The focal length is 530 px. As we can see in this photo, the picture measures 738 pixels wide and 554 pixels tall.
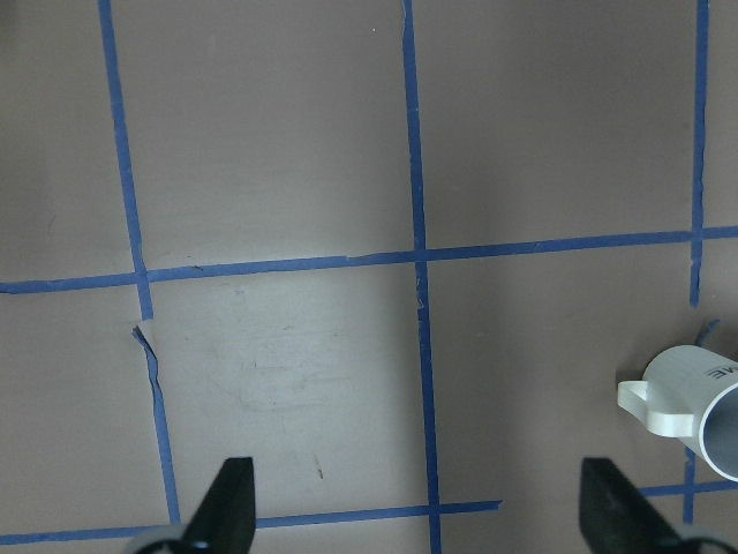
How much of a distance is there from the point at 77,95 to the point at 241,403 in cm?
29.1

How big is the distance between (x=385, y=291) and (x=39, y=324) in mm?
302

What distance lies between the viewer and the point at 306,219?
454 millimetres

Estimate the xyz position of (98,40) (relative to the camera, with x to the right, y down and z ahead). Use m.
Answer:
(-0.219, -0.191, 0.428)

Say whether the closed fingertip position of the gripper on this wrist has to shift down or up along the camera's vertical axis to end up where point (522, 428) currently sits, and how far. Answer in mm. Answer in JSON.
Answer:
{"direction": "down", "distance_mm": 78}

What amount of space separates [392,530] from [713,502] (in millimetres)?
303

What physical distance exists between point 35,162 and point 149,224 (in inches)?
4.12

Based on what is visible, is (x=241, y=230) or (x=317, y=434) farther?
(x=317, y=434)

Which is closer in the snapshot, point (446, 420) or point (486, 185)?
point (486, 185)

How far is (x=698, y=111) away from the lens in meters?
0.445

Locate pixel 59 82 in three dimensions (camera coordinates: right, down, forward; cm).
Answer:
(-25.3, -15.9, 43.2)

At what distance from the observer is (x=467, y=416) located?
483 millimetres

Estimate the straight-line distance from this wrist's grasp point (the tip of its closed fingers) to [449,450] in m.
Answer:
0.348

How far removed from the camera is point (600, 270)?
1.524 feet

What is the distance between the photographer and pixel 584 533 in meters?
0.143

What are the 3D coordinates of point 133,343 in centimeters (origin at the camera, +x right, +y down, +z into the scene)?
(-20.9, 5.6, 46.8)

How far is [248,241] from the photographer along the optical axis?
45.6 cm

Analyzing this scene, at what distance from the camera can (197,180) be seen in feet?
1.466

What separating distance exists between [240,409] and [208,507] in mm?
375

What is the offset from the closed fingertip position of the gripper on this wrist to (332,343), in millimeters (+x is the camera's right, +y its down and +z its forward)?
(-47, -1, 311)

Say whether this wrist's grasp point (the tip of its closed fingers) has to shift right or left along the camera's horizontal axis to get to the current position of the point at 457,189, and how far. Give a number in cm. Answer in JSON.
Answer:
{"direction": "right", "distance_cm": 5.9}

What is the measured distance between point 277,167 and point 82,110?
0.164m

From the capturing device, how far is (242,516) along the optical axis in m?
0.133

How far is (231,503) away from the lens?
12.4 centimetres
